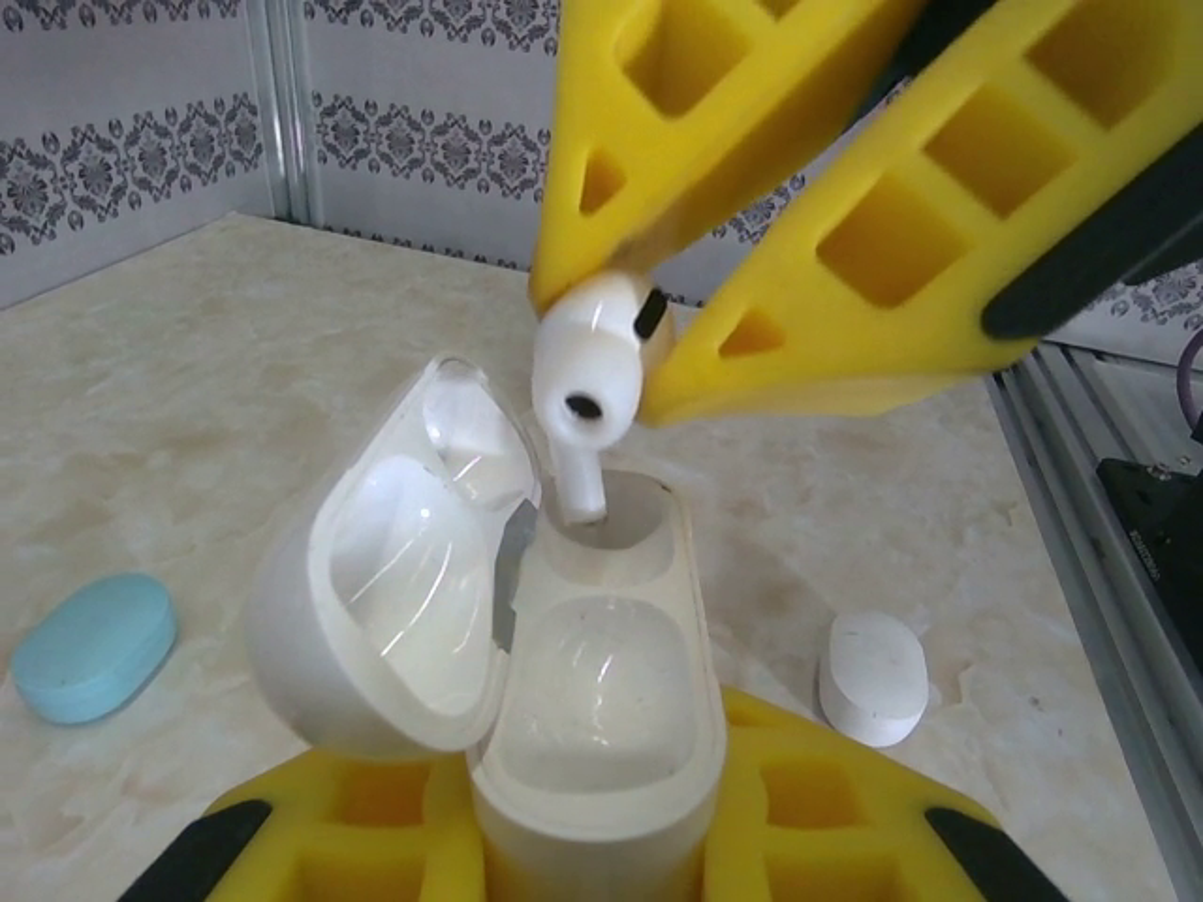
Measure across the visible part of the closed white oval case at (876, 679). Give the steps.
Physical span ≈ 4.3 cm
Edge pixels: (818, 679), (927, 679)
Span in the image = 927 - 818 = 109 px
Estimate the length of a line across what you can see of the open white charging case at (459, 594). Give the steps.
Physical span ≈ 3.8 cm
Edge pixels: (318, 494), (716, 777)
Span in the image = sqrt((716 - 318)^2 + (777 - 494)^2) = 488 px
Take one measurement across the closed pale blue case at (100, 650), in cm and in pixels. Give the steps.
Physical span ≈ 4.7 cm
Edge pixels: (58, 605), (140, 693)
Span in the image = sqrt((140 - 58)^2 + (693 - 605)^2) = 120 px
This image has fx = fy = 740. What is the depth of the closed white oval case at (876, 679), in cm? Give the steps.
Distance = focal length * physical span / span in the image = 740 * 4.3 / 109 = 29.2 cm
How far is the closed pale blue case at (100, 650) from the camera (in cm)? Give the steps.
Distance = focal length * physical span / span in the image = 740 * 4.7 / 120 = 29.0 cm
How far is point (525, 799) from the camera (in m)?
0.06
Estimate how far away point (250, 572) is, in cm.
34.3
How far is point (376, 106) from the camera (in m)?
0.72
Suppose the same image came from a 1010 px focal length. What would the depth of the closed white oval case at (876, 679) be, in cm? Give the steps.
Distance = focal length * physical span / span in the image = 1010 * 4.3 / 109 = 39.8 cm
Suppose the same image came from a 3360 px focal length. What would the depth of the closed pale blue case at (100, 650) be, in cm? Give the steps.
Distance = focal length * physical span / span in the image = 3360 * 4.7 / 120 = 131.6 cm
